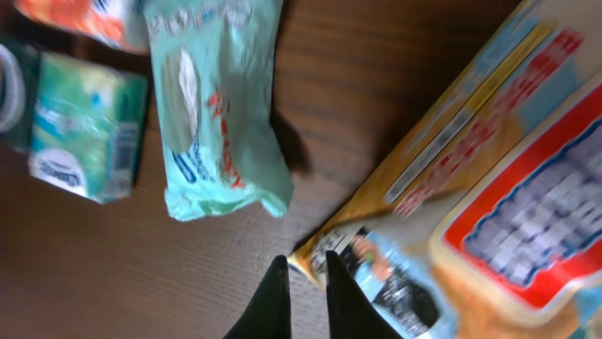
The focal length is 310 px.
(1) Sideways move to line up with the packet at (88,118), please. Measure in cm. Format: JSON Count right as positive.
Solution: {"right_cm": -11.4}
(2) aligned with the snack bag at (212,36) within 4.2 centimeters? Format: JSON
Solution: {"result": false}
(3) After going 10 centimeters forward, am I still short of the snack bag at (212,36)? Format: JSON
Solution: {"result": false}
(4) How far past the fingertips, in the pointing direction, is the packet at (88,118), in cm? Format: JSON
Solution: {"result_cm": 8.7}
